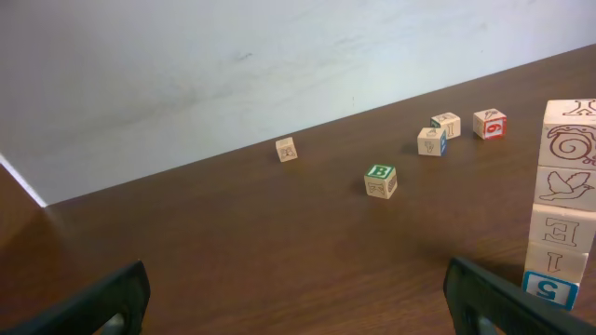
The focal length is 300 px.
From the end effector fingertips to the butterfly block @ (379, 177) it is 29 centimetres.
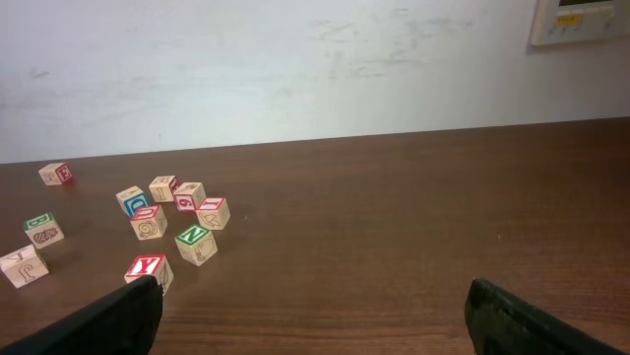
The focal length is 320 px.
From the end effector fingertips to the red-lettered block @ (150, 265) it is 28 centimetres.
